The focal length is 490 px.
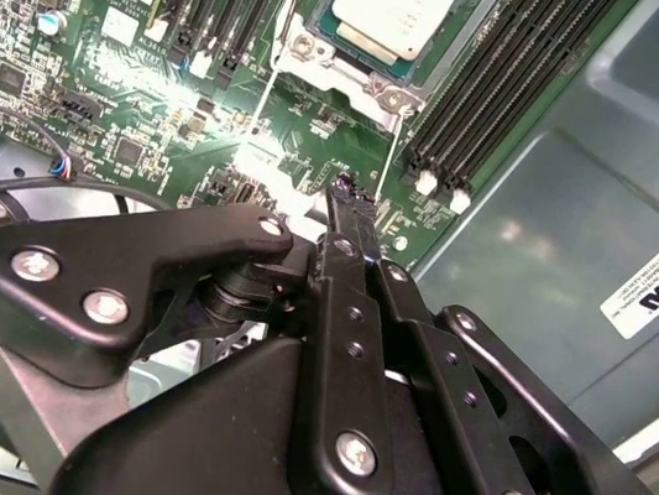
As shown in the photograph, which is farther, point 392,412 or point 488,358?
point 488,358

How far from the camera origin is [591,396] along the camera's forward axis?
15.4cm

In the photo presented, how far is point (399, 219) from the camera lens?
0.263 meters

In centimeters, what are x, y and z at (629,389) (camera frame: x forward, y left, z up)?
(14.2, -8.5, -4.0)

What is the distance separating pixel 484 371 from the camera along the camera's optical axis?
0.370 feet

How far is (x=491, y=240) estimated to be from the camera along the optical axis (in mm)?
234

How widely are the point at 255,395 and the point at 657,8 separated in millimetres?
233

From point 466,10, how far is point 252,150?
113 millimetres

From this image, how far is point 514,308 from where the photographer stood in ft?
0.660

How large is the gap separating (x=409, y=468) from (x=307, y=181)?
7.31 inches

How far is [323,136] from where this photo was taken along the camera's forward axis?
0.770ft

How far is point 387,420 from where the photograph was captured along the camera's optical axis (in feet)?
0.240

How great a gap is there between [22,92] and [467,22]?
0.200m

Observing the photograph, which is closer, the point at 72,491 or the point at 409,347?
the point at 72,491

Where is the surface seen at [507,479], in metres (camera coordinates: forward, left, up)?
(0.073, -0.026, -0.034)

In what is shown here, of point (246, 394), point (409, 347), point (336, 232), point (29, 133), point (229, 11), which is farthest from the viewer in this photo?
point (29, 133)

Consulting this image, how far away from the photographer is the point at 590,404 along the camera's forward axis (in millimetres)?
152
